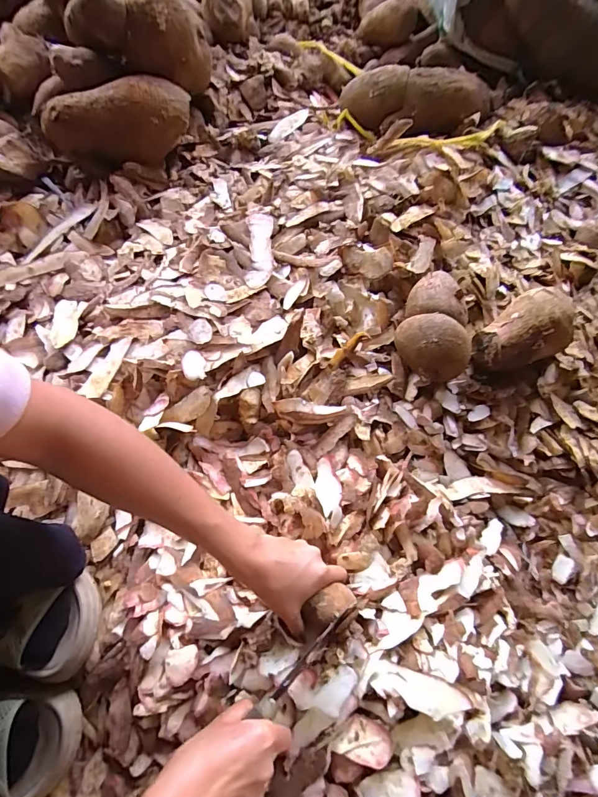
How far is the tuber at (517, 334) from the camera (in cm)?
50.7
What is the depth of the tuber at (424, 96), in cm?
74.0
